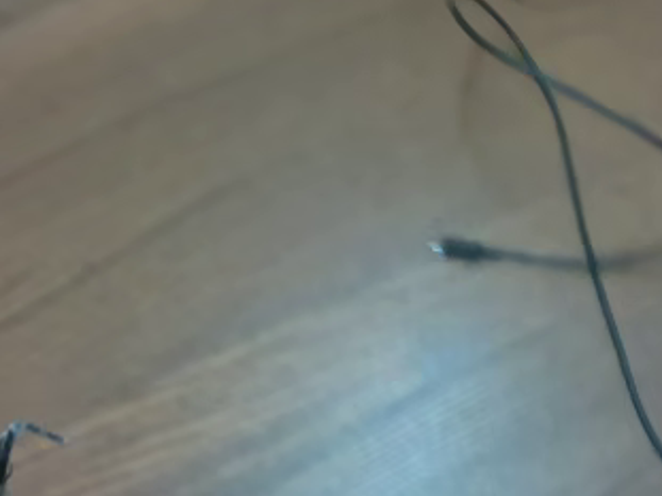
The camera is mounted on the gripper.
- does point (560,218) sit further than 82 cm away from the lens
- no
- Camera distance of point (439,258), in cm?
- about 44.6 cm
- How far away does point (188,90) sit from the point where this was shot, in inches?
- about 21.4 in
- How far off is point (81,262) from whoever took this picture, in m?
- about 0.498 m
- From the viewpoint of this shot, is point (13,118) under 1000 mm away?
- yes
